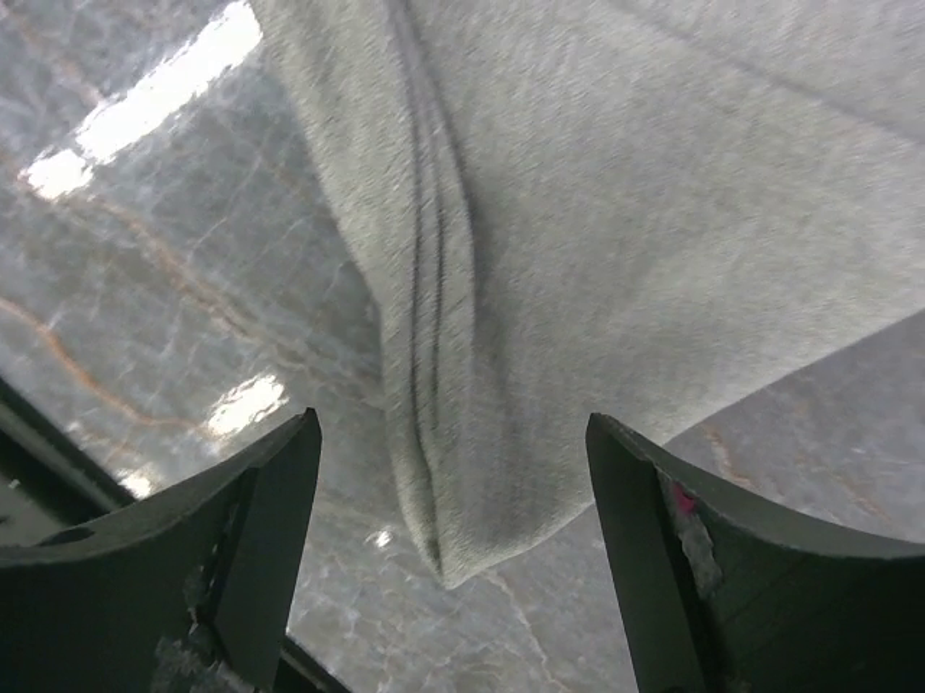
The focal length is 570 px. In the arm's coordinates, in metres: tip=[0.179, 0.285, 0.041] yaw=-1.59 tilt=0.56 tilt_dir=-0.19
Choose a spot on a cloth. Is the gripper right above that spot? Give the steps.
Cloth: pixel (627, 210)
Where the gripper would land: (445, 397)
Gap right in the image ≈ 0.054 m
Gap up in the image ≈ 0.053 m
Image right, in the arm's axes = (cos(yaw), sin(yaw)) = (cos(-1.59), sin(-1.59)) = (-0.019, -1.000)
Image up, in the arm's axes = (-sin(yaw), cos(yaw)) = (1.000, -0.019)
Move = gap right × image right + gap up × image up = 0.054 × (-0.019, -1.000) + 0.053 × (1.000, -0.019) = (0.052, -0.055) m
Target = tip + move = (0.179, 0.285) + (0.052, -0.055) = (0.231, 0.230) m
Length of the move = √(0.052² + (-0.055)²) = 0.076 m
Lined up (within 0.02 m)? 0.076 ≥ 0.02, so no
